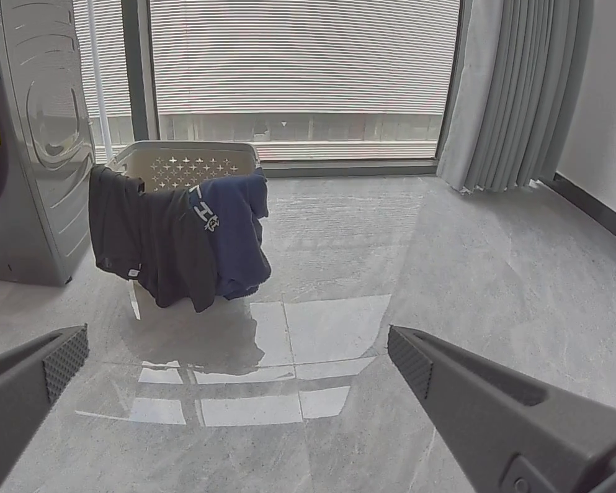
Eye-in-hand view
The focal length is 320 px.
Of the basket at pixel column 187, row 161 and the point at column 320, row 194, the camera is closer to the basket at pixel column 187, row 161.
Measured from the camera, the point at column 263, row 259 is 27.9 inches away.
In this image, the depth of the point at column 446, row 36 is roughly 51.7 inches.
